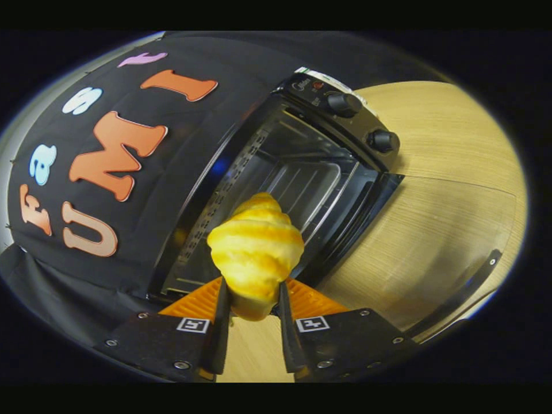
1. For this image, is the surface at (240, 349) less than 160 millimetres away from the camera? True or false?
False.
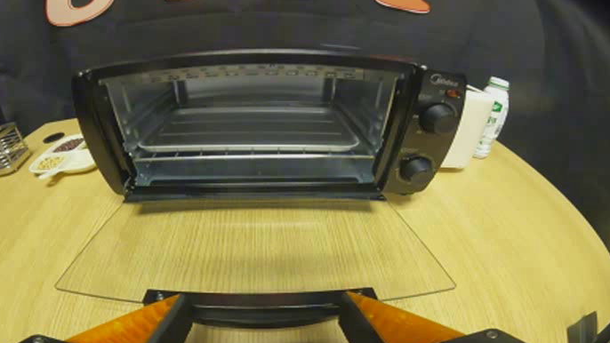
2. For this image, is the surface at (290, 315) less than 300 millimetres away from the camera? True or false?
True.
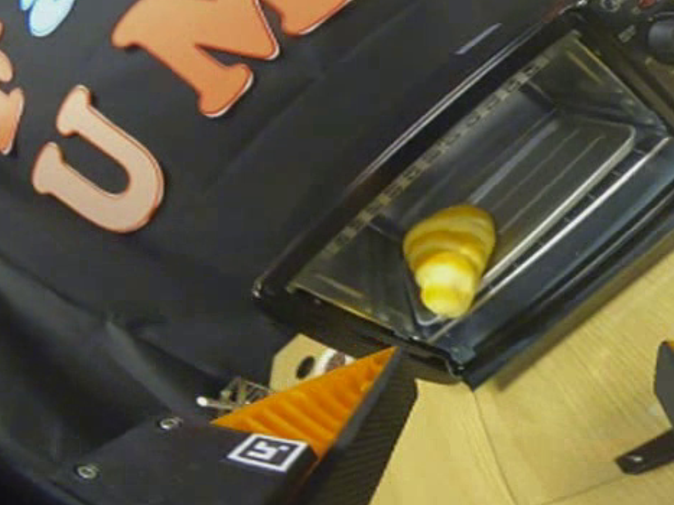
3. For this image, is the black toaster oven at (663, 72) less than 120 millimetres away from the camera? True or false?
False.
